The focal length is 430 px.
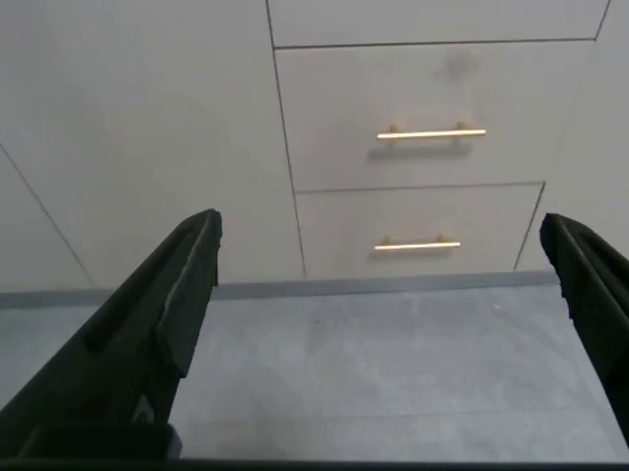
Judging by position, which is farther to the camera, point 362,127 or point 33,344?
point 33,344

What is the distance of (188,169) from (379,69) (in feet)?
1.077

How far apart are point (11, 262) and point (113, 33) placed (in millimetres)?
535

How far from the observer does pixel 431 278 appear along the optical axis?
894 mm

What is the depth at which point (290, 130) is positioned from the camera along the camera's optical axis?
631 millimetres

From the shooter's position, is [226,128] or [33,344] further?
[33,344]

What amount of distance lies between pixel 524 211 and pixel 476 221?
0.088m

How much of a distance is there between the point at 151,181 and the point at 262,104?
0.762 feet

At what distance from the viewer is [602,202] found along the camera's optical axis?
2.404 ft

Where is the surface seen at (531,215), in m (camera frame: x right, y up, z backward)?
(0.399, 0.037, -0.754)

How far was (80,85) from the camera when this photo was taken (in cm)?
58.9

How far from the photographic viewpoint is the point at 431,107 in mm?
603

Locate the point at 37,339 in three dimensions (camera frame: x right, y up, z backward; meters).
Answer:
(-0.539, -0.204, -0.886)

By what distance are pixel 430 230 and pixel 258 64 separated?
16.44 inches

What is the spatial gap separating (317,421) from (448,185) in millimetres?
452

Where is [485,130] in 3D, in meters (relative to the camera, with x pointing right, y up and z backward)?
(0.259, 0.160, -0.627)

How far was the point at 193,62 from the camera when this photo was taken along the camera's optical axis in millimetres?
563

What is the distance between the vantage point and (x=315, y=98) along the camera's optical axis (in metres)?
0.596

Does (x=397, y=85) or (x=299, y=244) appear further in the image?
(x=299, y=244)

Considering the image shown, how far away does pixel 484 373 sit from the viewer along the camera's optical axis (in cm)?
73.9

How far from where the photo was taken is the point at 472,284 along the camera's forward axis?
0.881m
